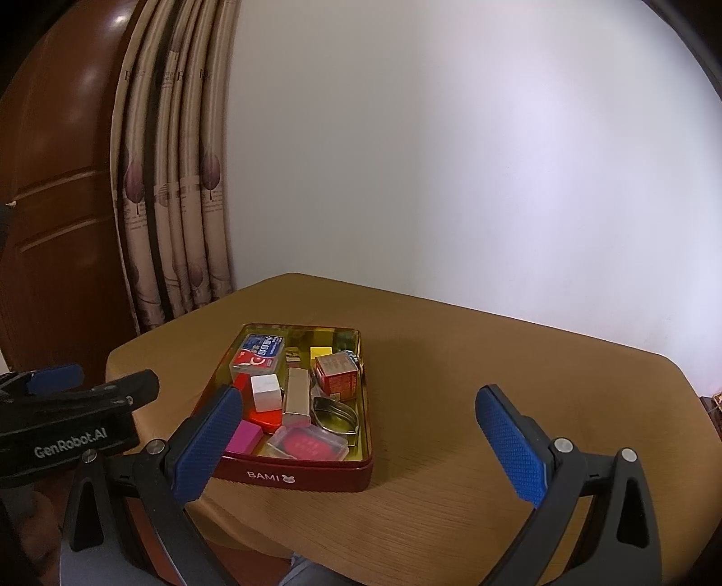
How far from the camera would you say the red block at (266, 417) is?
28.8 cm, roughly.
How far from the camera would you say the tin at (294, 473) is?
21.4 cm, roughly.
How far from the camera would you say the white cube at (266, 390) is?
29.3 cm, roughly.
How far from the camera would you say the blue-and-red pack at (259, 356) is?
36.9 cm, roughly.
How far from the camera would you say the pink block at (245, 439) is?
25.9 cm, roughly.
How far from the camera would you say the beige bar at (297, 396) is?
30.0 cm, roughly.
